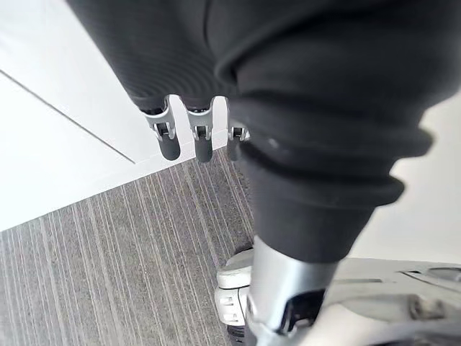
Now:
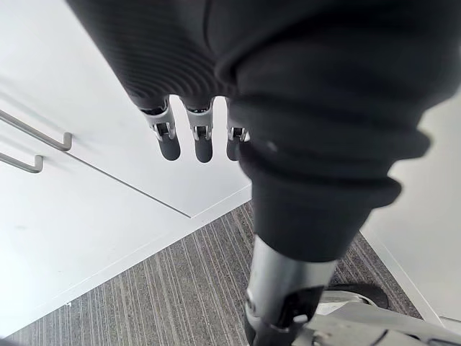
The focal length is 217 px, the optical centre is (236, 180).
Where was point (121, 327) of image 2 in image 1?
[43, 273]
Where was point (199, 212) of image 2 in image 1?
[146, 158]
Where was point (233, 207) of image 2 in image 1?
[184, 158]
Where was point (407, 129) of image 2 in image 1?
on the gripper
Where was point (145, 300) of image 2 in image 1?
[73, 247]
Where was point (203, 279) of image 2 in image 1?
[144, 229]
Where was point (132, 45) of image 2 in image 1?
on the gripper
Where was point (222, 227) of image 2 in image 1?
[169, 178]
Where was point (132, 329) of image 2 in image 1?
[57, 275]
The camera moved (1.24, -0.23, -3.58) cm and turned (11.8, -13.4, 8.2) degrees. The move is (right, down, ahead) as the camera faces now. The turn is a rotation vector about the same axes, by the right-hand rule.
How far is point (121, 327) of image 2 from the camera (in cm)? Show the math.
Same point in image 1: (43, 273)
Lens distortion: small
With the camera's turn undone = (43, 273) rotated by (-11.8, 13.4, -8.2) degrees = (120, 334)
Parallax in y = 334 - 327 = 7 px, too small to triangulate
Estimated depth ~ 62.7 cm
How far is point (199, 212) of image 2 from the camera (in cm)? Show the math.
Same point in image 1: (146, 158)
Lens distortion: small
With the camera's turn undone = (146, 158) rotated by (-11.8, 13.4, -8.2) degrees = (202, 212)
Parallax in x = 202 - 199 = 3 px, too small to triangulate
Estimated depth ~ 59.1 cm
